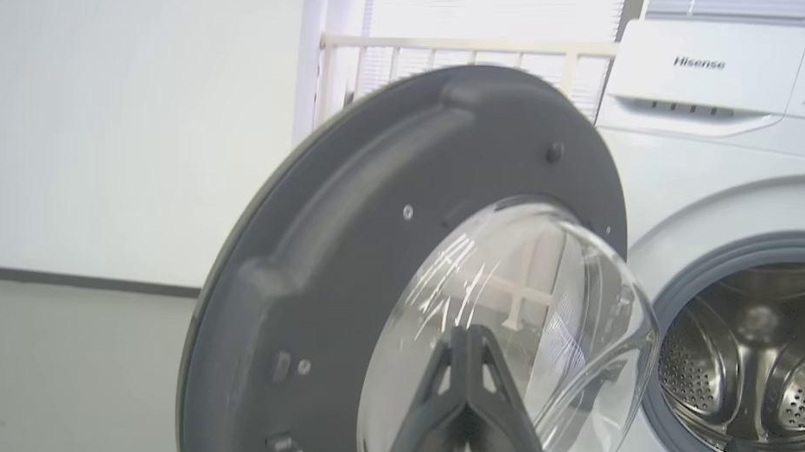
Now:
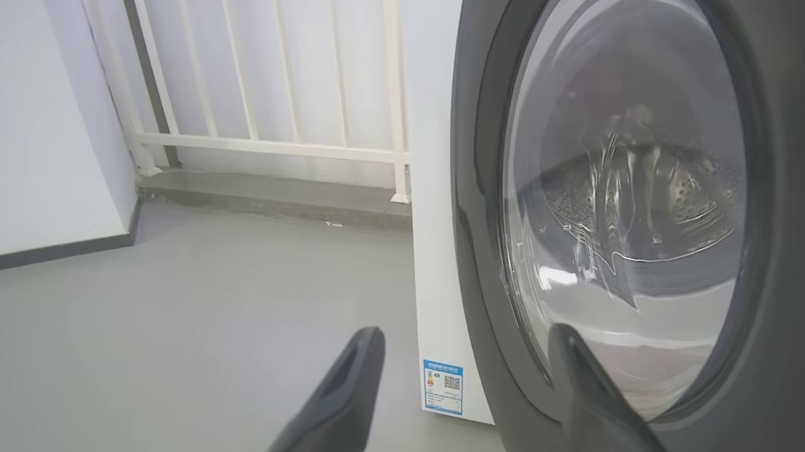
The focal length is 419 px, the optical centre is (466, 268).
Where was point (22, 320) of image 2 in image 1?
[174, 338]
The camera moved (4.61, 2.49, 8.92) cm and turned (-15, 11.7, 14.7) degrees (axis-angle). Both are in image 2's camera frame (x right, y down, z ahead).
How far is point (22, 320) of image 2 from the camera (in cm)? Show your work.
Match in image 1: (174, 338)
Lens distortion: too large to triangulate
Estimated depth ≈ 97.2 cm
